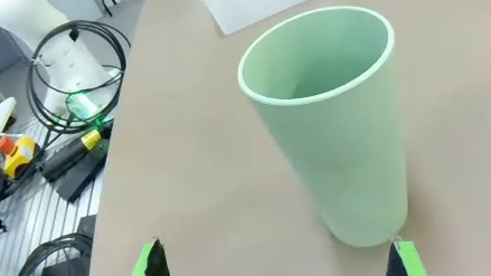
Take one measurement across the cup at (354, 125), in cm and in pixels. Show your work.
Actual size: about 7.3 cm
Edges: (270, 133), (401, 122)
Size in pixels = sqrt((401 - 270)^2 + (133 - 122)^2) = 131 px
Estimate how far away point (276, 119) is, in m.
0.20
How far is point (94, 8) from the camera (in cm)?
371.7
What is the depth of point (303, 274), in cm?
29.7
